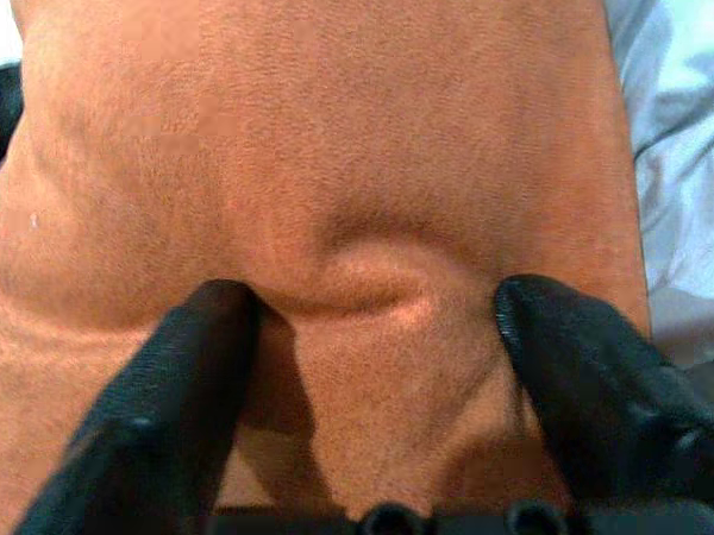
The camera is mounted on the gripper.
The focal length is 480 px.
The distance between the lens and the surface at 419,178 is 3.4 inches.
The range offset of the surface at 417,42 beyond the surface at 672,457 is 1.0 inches.
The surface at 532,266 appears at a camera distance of 4.0 inches.
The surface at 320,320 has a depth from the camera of 3.7 inches.
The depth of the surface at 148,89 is 3.5 inches.
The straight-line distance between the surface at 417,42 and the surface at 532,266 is 2.0 inches.
